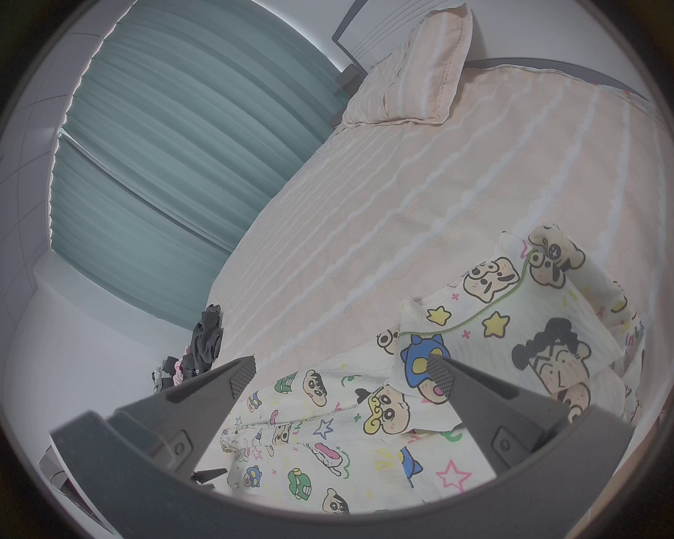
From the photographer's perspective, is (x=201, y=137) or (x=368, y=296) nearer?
(x=368, y=296)

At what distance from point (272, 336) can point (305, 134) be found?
1449 millimetres

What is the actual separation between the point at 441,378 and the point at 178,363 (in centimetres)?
99.4

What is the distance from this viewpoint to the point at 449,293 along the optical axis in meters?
0.157

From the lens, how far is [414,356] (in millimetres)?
125

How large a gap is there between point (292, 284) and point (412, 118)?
1.636ft

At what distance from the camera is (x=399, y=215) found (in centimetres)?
25.2

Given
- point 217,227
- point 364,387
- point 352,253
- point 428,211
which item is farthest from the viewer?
point 217,227

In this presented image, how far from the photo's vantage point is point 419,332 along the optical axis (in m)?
0.139

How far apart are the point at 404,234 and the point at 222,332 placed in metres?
0.685

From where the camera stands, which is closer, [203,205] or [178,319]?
[203,205]

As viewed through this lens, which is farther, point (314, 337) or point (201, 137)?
point (201, 137)

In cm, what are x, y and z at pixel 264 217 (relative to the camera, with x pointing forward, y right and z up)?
(102.0, -43.0, 31.2)

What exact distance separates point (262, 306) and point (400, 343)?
37.9 centimetres

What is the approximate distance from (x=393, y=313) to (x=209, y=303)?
1383 mm

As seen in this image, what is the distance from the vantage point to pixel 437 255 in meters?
0.184

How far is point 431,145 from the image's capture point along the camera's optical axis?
10.57 inches

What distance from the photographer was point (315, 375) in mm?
192

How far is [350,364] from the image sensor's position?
190 millimetres

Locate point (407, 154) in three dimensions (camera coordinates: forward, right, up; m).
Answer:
(0.307, 0.139, 0.227)

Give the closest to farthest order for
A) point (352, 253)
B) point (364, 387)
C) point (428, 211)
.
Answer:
point (364, 387) → point (428, 211) → point (352, 253)

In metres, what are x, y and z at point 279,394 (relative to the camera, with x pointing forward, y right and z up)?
(0.232, -0.085, -0.186)

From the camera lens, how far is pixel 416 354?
12.6 cm
